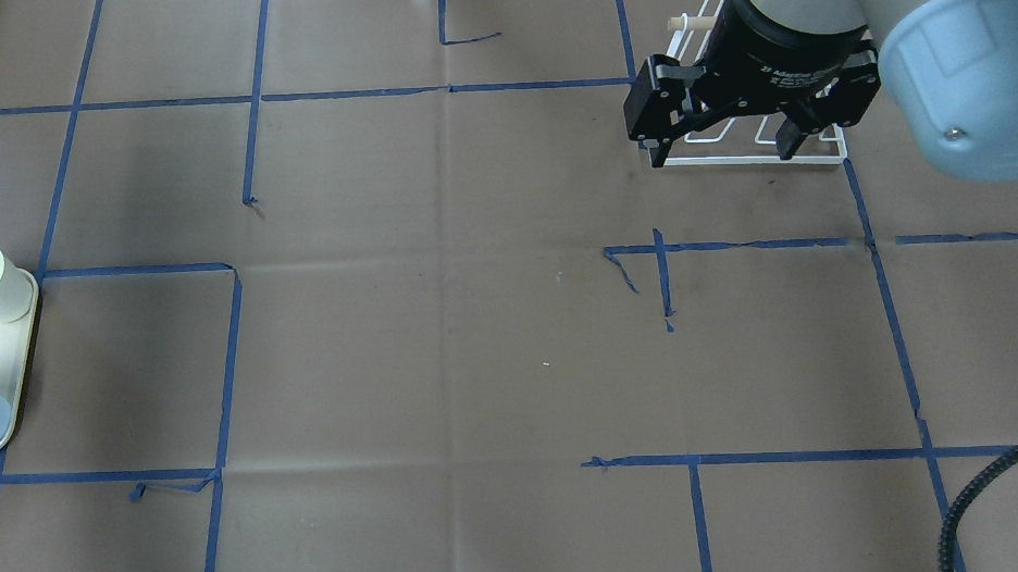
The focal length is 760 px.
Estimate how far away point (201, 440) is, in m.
0.810
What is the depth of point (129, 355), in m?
0.860
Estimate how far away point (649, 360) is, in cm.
82.2
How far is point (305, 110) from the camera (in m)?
0.984
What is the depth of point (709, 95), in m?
0.473
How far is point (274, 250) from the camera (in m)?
0.902
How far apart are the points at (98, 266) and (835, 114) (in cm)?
78.2
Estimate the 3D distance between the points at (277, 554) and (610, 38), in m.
0.744
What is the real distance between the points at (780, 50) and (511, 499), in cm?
51.8
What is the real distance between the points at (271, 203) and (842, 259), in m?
0.668
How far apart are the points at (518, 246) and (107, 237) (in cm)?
49.4
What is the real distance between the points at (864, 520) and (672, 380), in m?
0.220
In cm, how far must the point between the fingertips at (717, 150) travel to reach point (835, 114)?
8.1
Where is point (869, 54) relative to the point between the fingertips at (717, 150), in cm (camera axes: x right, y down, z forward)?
5.6, -4.3, -9.7
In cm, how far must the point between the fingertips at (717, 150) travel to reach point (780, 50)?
16.3
